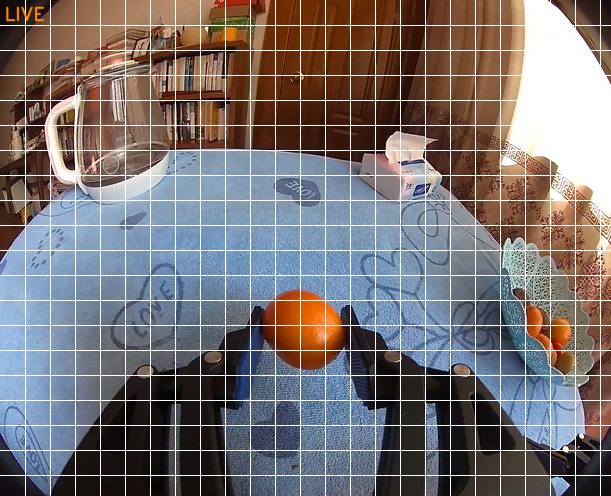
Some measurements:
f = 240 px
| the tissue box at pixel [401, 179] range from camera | 0.306 meters |
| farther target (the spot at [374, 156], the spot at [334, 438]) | the spot at [374, 156] |
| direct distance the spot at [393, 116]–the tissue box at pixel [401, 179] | 1.090 meters |
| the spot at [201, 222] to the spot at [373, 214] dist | 0.206 meters |
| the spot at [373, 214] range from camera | 0.288 meters |
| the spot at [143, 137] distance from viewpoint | 0.230 meters |
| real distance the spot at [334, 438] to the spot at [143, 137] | 0.369 meters |
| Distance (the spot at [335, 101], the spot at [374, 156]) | 0.979 meters |
